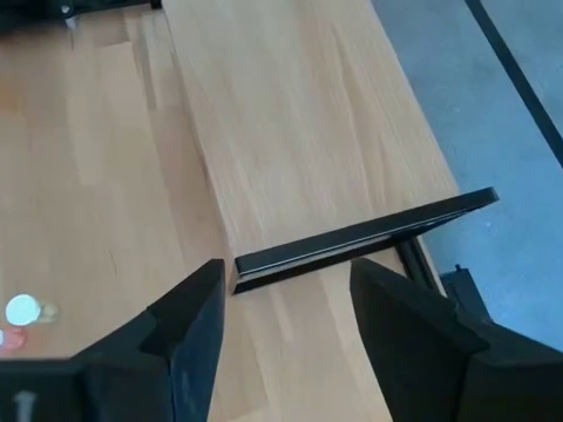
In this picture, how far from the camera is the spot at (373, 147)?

about 32.1 cm

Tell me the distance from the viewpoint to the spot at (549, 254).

about 141.2 cm

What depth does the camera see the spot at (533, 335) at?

about 130.5 cm

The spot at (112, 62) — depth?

about 46.9 cm

